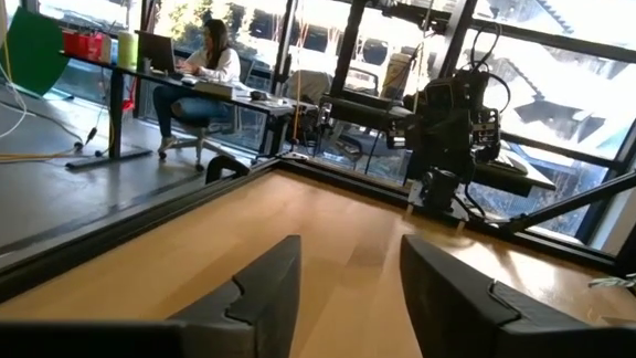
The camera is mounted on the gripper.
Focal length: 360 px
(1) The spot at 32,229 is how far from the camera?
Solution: Looks like 6.1 feet.
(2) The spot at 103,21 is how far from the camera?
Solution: Looks like 13.1 feet.
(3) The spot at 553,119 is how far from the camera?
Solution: Looks like 10.9 feet.
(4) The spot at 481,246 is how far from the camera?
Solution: Looks like 2.2 feet.
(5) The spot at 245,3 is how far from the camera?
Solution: Looks like 12.2 feet.
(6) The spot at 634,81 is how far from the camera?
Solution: Looks like 10.0 feet.
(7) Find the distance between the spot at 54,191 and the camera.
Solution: 7.6 feet or so.
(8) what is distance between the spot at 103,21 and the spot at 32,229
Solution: Best guess: 10.0 feet.
